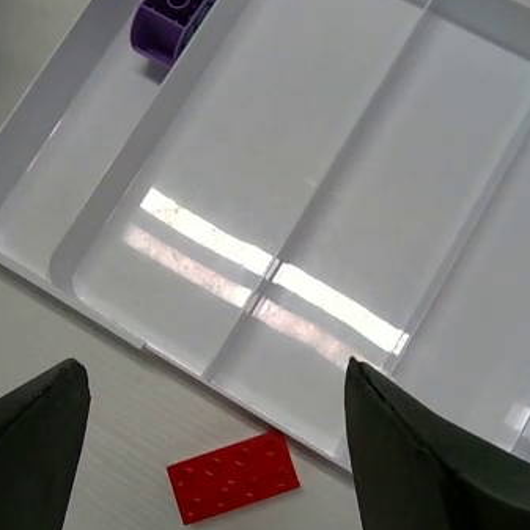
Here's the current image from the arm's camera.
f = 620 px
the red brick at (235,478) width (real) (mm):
32
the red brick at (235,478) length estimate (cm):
6.4
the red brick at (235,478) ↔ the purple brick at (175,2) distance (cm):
26.5
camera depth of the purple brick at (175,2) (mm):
347
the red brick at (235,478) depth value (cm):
31.9
